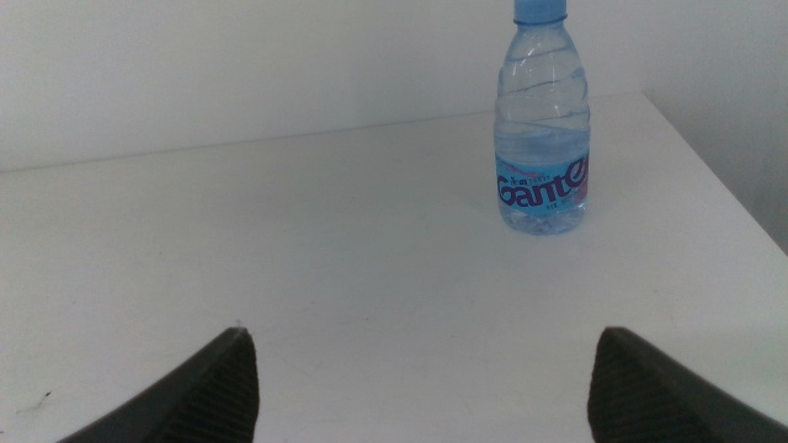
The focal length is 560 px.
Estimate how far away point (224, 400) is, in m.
0.10
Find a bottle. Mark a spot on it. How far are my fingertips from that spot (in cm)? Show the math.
Where the fingertips would meet: at (420, 374), depth ≈ 11.9 cm
Bottle: at (543, 129), depth ≈ 36.7 cm
Ahead = object depth - fingertip depth = 36.7 - 11.9 = 24.8 cm
Right of the fingertips ≈ 9.7 cm
Down from the fingertips ≈ -9.4 cm
Total distance = sqrt(ahead^2 + right^2 + down^2) = sqrt(24.8^2 + 9.7^2 + (-9.4)^2) = 28.2 cm
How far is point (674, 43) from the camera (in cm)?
57.2
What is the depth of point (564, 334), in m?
0.32
